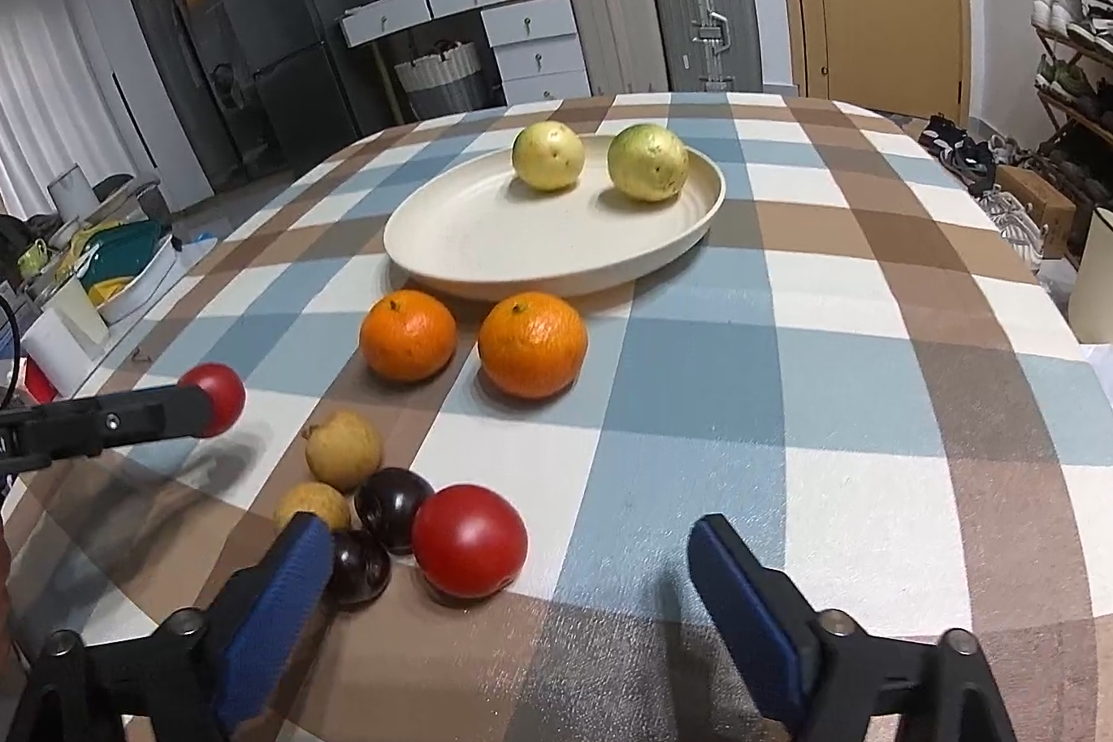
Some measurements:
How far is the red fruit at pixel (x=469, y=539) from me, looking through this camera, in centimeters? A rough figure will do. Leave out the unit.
12
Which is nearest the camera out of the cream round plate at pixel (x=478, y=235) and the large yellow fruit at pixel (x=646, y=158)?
large yellow fruit
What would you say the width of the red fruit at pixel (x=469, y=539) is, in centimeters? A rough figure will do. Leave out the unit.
3
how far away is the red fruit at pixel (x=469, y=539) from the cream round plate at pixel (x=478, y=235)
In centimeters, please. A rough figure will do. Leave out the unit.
22
